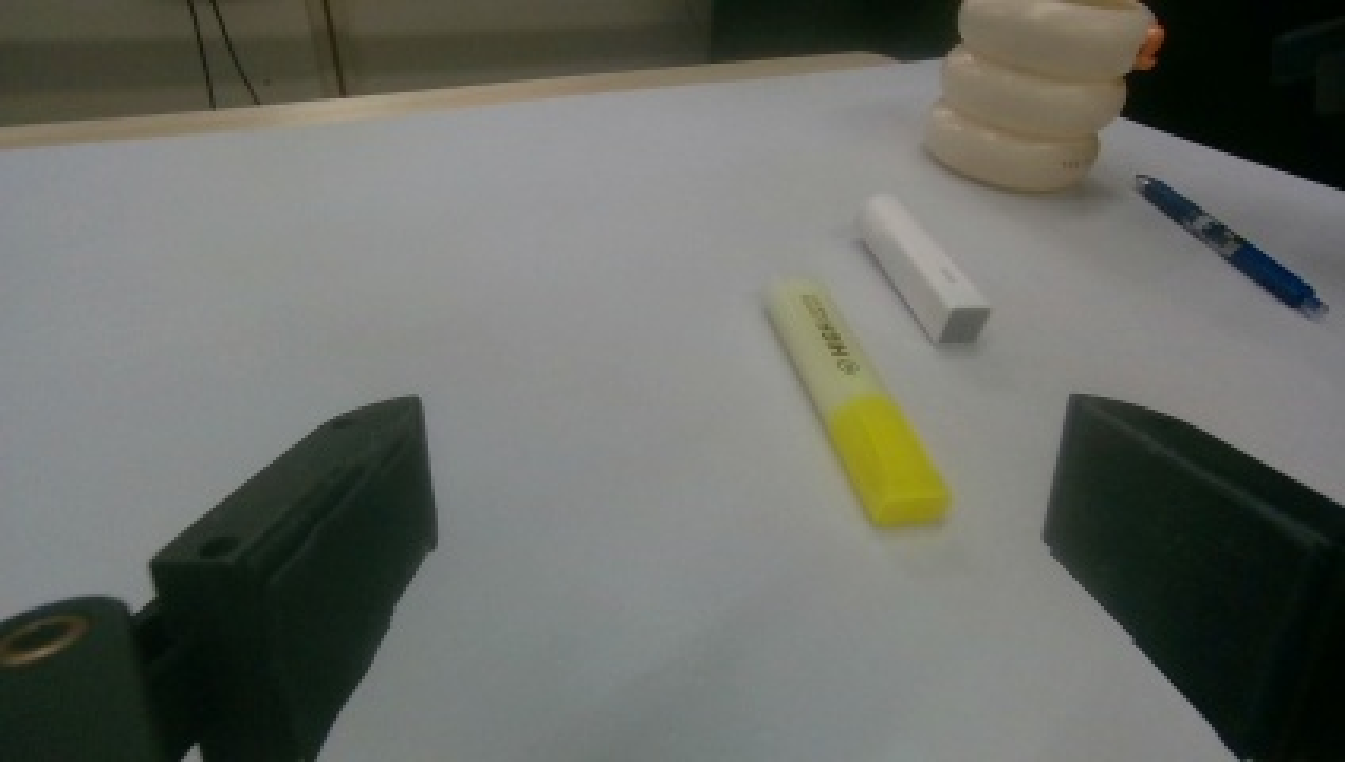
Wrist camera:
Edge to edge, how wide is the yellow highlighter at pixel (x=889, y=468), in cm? Roughly 2.2 centimetres.
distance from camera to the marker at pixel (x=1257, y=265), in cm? Roughly 34.5 centimetres.
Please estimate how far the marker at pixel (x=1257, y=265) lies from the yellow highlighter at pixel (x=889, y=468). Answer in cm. Roughly 28.8 centimetres.
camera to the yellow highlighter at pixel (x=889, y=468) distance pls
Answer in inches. Roughly 7.9 inches.
